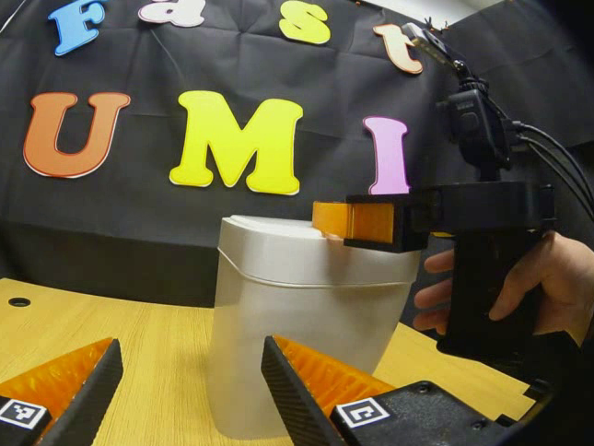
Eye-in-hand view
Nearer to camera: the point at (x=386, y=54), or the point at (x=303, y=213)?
point at (x=303, y=213)
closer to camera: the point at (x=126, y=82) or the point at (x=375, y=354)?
point at (x=375, y=354)
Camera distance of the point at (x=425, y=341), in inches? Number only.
23.1
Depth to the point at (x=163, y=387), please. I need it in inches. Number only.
12.1
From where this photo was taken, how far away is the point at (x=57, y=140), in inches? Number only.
20.6
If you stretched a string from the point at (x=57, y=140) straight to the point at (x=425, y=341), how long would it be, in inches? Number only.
41.2
